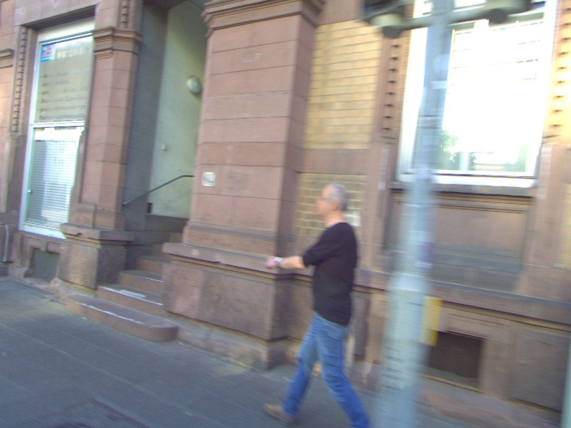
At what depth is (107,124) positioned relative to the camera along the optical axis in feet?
19.7

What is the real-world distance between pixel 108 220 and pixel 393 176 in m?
3.84

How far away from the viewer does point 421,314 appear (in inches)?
143

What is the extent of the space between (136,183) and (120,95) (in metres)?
1.12

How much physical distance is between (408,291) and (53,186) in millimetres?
5931

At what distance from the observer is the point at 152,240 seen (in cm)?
654

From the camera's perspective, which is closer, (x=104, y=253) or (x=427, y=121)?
(x=427, y=121)

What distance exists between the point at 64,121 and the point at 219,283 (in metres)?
4.17

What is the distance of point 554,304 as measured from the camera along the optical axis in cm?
305

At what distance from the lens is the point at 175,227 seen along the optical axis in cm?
690

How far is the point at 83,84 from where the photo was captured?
22.5 ft

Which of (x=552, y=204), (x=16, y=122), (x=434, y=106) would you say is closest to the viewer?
(x=434, y=106)

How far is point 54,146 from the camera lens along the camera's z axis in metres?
7.30

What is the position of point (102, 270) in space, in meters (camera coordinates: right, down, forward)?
(-2.30, 0.69, 5.76)

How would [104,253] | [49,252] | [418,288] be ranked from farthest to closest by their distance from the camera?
[49,252], [104,253], [418,288]

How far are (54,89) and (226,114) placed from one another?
3.98m

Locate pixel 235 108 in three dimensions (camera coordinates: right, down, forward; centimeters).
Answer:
(-51, -105, 470)

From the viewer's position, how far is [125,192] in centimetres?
617

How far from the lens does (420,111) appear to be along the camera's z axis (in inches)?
69.2

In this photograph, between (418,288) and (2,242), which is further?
(2,242)

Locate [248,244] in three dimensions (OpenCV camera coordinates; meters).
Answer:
(-0.35, 0.29, 4.39)

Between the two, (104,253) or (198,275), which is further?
(104,253)

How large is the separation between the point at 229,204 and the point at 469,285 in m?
2.44
